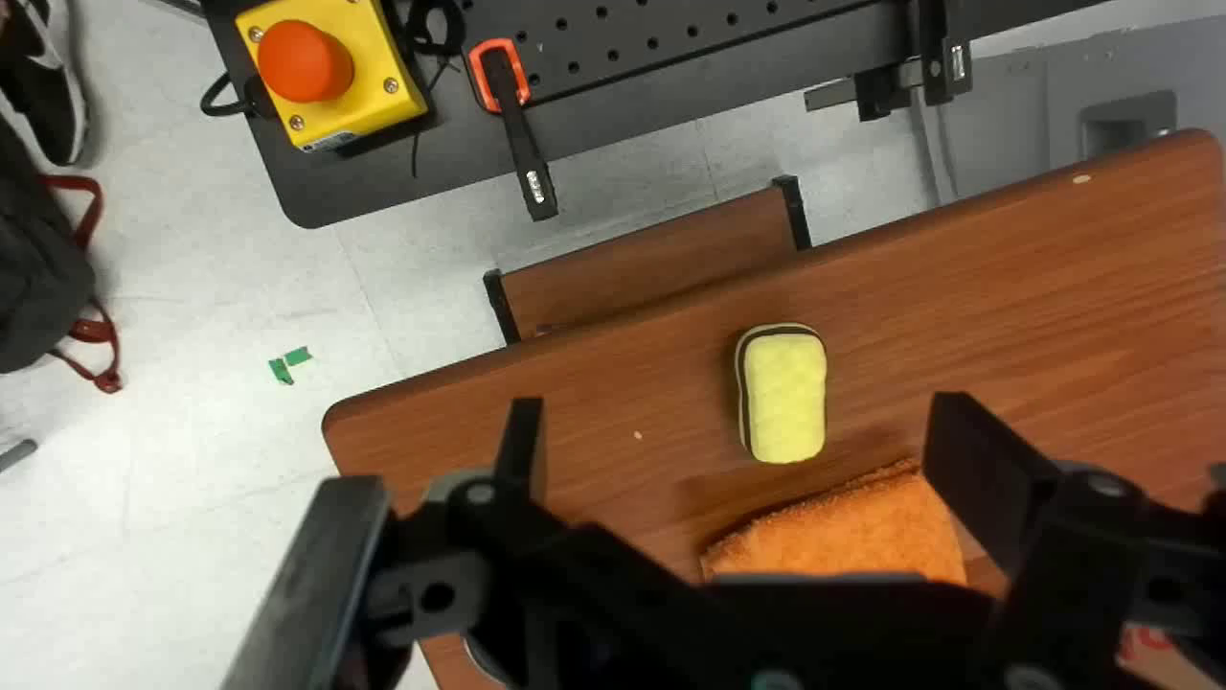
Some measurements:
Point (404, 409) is 0.0 in above the table.
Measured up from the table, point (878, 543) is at 1.1 in.
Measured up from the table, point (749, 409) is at 1.3 in.
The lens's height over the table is 16.7 in.
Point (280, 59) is 0.8 in above the table.
